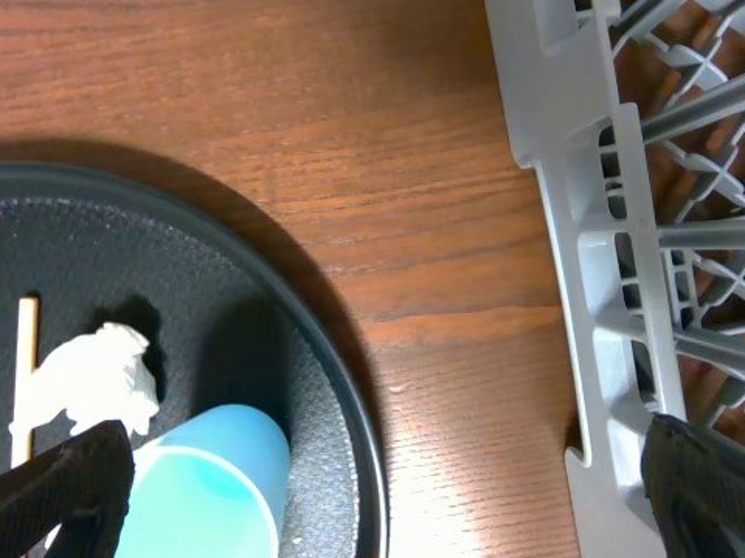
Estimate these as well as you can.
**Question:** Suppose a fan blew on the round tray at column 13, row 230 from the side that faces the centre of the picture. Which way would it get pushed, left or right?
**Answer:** Left.

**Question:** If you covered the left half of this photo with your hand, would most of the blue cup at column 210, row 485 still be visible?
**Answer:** No.

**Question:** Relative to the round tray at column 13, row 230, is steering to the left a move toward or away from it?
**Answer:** Toward.

